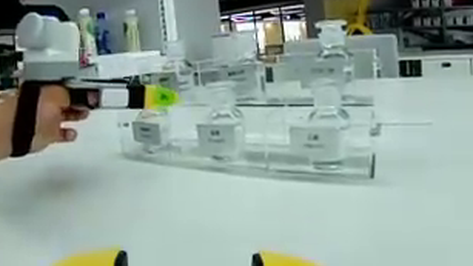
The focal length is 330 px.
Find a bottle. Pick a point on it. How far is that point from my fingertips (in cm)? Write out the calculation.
Where the fingertips would meet: pixel (218, 230), depth ≈ 12.8 cm
Bottle: pixel (221, 134), depth ≈ 36.4 cm
Ahead = object depth - fingertip depth = 36.4 - 12.8 = 23.6 cm
Right of the fingertips ≈ 2.2 cm
Down from the fingertips ≈ -1.4 cm
Distance = √(ahead² + right² + down²) = √(23.6² + 2.2² + (-1.4)²) = 23.7 cm
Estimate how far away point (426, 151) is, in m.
0.30
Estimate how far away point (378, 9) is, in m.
4.59
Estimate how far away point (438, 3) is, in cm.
393.1
